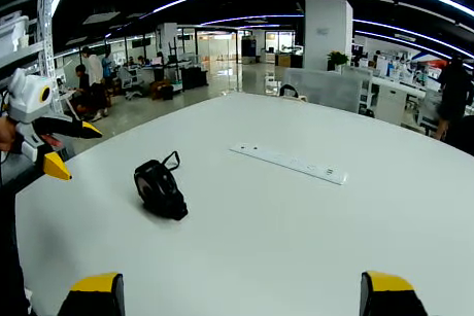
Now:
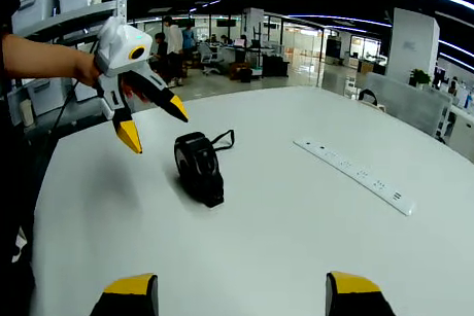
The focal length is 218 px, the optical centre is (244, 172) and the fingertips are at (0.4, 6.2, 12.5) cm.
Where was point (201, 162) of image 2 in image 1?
[163, 184]
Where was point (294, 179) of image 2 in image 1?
[239, 181]
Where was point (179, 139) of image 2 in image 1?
[138, 169]
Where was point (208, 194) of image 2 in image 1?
[173, 210]
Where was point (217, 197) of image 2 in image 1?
[182, 211]
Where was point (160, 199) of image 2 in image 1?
[131, 225]
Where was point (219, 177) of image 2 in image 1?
[179, 194]
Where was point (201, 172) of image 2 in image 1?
[164, 193]
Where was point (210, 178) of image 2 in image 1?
[172, 197]
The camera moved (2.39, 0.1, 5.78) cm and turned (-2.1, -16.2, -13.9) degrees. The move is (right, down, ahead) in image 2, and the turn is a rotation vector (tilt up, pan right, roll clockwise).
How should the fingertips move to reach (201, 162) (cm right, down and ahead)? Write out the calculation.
Same point in image 1: (163, 184)
Lens distortion: too large to triangulate
Depth by eye ≈ 29.0 cm
Right of the camera = (x − centre x) × depth ÷ focal length = (201 − 244) × 29.0 ÷ 218 = -5.7 cm
Down from the camera = (y − centre y) × depth ÷ focal length = (162 − 172) × 29.0 ÷ 218 = -1.3 cm
Offset = (right, down, depth) − fingertips = (-5.7, -1.3, 29.0) − (0.4, 6.2, 12.5) = (-6.1, -7.5, 16.5) cm
Would the fingertips close on that exact spot? no
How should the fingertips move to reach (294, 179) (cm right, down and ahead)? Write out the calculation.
Same point in image 1: (239, 181)
Lens distortion: small
With the camera's turn undone = (239, 181) rotated by (2.1, 16.2, 13.9) degrees = (300, 179)
Parallax in x = 300 − 294 = 6 px, too small to triangulate
Depth by eye ≈ 36.7 cm
Right of the camera = (x − centre x) × depth ÷ focal length = (294 − 244) × 36.7 ÷ 218 = 8.4 cm
Down from the camera = (y − centre y) × depth ÷ focal length = (179 − 172) × 36.7 ÷ 218 = 1.2 cm
Offset = (right, down, depth) − fingertips = (8.4, 1.2, 36.7) − (0.4, 6.2, 12.5) = (8.0, -5.0, 24.2) cm
Would the fingertips close on that exact spot? no
